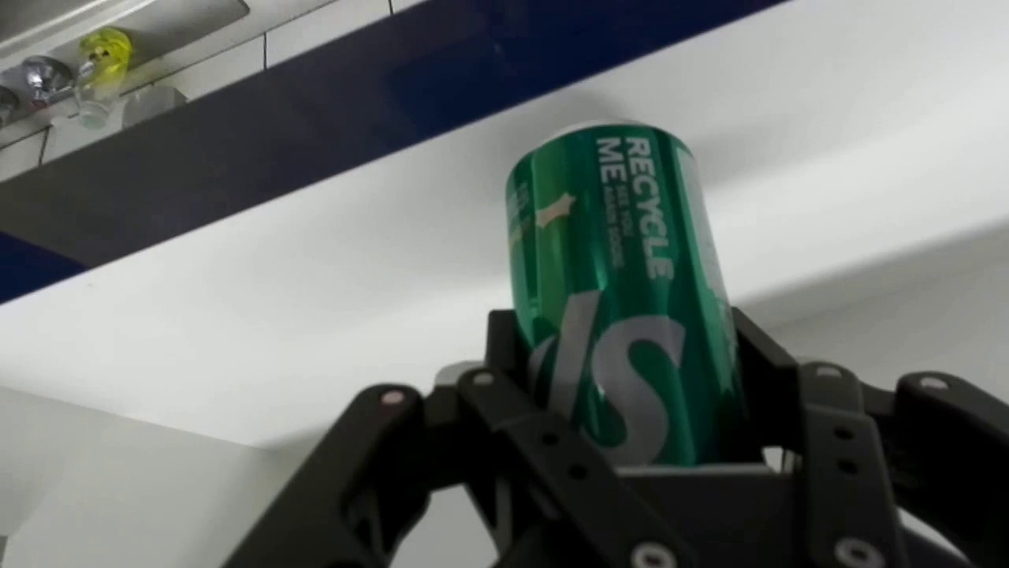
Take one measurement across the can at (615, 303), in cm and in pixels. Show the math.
Real size ≈ 5.2 cm
Opposite edges: (519, 325), (722, 279)
Apparent size = √((722 − 519)² + (325 − 279)²) = 208 px
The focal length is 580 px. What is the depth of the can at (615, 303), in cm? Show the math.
Depth = focal length × real size ÷ apparent size = 580 × 5.2 ÷ 208 = 14.5 cm
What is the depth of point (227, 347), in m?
0.30
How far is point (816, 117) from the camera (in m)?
0.23
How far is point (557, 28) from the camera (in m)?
0.20
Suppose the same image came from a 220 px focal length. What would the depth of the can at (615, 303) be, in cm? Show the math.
Depth = focal length × real size ÷ apparent size = 220 × 5.2 ÷ 208 = 5.5 cm
